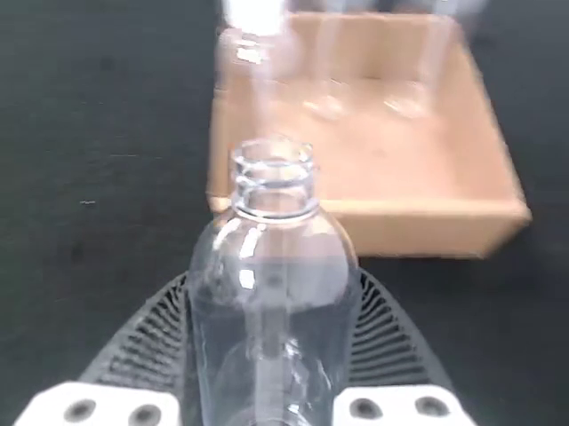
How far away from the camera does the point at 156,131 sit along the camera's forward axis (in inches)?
10.82

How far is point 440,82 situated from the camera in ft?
0.894

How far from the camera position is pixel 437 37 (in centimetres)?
25.2

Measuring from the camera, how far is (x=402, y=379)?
0.085 meters

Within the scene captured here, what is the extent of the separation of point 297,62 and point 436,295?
0.180 metres

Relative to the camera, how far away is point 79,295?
0.743 feet

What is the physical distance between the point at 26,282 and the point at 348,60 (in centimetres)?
24.6

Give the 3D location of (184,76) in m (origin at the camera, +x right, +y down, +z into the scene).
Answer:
(-0.070, -0.097, 0.297)

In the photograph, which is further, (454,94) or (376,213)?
(454,94)

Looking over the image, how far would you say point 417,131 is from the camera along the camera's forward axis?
0.271m

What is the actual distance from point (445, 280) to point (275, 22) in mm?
165

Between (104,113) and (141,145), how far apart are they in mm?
41

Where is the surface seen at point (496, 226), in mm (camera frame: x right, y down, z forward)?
(112, 9, 210)

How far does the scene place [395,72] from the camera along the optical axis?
0.281 meters

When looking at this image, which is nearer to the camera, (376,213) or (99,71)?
(376,213)

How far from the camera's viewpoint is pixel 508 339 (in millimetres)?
215

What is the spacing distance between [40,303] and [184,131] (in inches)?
5.31

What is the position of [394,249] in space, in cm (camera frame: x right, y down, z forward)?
(6.5, 2.3, 22.9)

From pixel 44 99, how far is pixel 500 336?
1.083ft

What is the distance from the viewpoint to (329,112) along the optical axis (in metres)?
0.278

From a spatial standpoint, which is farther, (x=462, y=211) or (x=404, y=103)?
(x=404, y=103)
